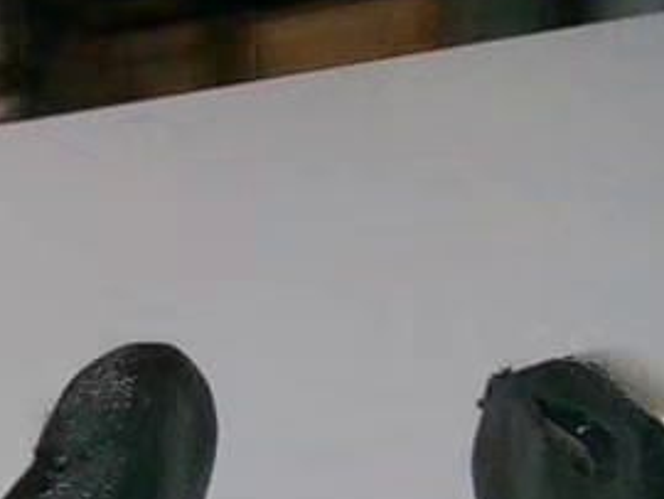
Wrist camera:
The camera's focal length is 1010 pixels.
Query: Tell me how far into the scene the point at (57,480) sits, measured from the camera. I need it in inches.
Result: 2.8 in
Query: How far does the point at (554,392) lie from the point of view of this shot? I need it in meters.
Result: 0.084 m
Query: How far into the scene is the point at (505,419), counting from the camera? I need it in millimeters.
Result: 92 mm
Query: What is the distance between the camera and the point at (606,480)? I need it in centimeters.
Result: 7.2 cm
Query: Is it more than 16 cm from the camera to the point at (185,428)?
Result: Nope
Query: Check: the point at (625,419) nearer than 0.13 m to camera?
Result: Yep
